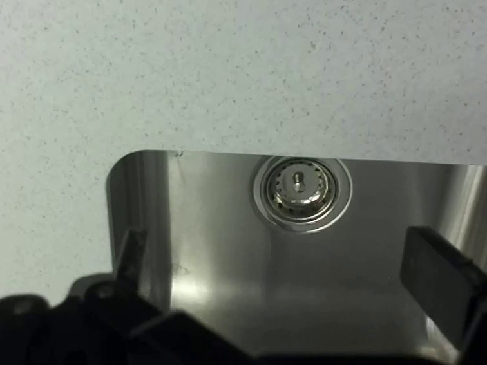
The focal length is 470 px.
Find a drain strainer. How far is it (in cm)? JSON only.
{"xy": [302, 185], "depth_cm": 58.4}
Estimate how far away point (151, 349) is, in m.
0.089
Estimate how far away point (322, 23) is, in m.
0.338
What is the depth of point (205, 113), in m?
0.384
